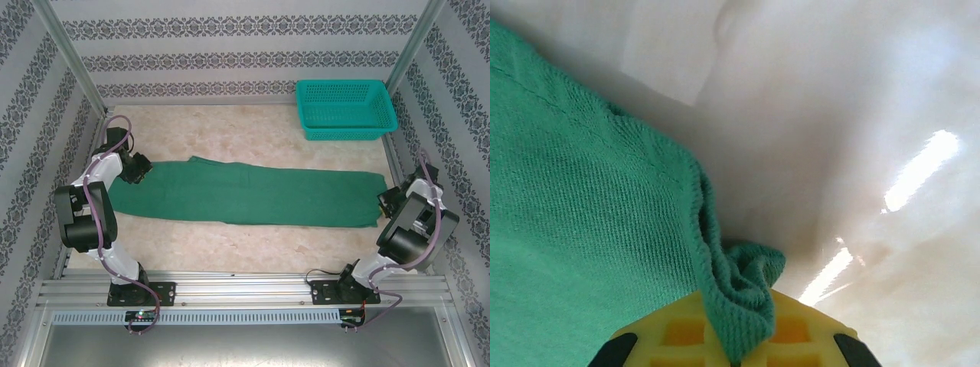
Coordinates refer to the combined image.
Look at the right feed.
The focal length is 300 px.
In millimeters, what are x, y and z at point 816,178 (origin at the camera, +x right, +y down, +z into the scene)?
(23, -2, 84)

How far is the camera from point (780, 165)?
8.5 centimetres

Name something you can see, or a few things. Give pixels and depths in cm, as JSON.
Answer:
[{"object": "long pants", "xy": [575, 230], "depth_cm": 10.1}]

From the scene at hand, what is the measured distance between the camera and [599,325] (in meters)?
0.121

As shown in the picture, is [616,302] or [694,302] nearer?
[694,302]

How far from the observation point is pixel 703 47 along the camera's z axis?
0.248 ft

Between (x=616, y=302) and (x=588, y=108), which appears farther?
(x=616, y=302)

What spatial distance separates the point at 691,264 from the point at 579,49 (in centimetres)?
7.1

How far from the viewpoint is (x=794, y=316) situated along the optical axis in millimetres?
70

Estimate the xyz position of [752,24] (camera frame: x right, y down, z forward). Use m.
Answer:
(0.004, -0.039, 0.072)

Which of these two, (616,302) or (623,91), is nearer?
(623,91)

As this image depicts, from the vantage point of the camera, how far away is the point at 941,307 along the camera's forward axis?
93mm

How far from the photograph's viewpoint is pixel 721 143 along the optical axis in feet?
0.279

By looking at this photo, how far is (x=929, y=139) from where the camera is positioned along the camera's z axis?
0.244 ft

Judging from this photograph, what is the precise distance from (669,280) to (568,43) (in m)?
0.077

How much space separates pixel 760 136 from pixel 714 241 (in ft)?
0.102

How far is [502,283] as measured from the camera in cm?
12.1

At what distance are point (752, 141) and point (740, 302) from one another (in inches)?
1.66
